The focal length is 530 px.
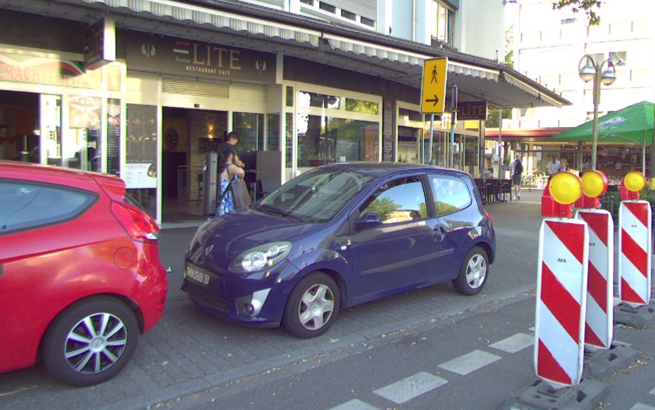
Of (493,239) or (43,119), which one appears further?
(43,119)

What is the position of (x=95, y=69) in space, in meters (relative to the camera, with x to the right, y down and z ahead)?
(-3.82, -2.17, 8.97)

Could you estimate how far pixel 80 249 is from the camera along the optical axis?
365 cm

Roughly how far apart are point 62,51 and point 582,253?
9014 mm

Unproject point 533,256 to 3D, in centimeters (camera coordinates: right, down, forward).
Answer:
(326, 78, 829)

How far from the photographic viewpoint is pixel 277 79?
11092 millimetres

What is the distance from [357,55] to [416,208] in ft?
21.1

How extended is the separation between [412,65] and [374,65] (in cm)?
94

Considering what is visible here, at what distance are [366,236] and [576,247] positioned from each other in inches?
228

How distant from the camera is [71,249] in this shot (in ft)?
11.9

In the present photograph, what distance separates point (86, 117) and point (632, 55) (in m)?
31.5

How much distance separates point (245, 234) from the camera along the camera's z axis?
481 cm

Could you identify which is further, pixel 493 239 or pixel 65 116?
pixel 65 116

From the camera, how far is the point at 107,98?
9.17 metres

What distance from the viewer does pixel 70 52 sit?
875 centimetres

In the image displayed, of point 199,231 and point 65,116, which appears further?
point 65,116

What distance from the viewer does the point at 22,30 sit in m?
8.32

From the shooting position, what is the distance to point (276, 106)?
37.4 feet

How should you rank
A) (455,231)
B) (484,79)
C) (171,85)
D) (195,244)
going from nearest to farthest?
(195,244) < (455,231) < (171,85) < (484,79)

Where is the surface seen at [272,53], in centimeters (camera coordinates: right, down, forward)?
(-113, -301, 1094)

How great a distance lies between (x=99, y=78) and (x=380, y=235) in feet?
20.5

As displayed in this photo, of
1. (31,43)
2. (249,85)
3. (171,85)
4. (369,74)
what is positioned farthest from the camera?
(369,74)

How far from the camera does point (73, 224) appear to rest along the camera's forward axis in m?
3.67
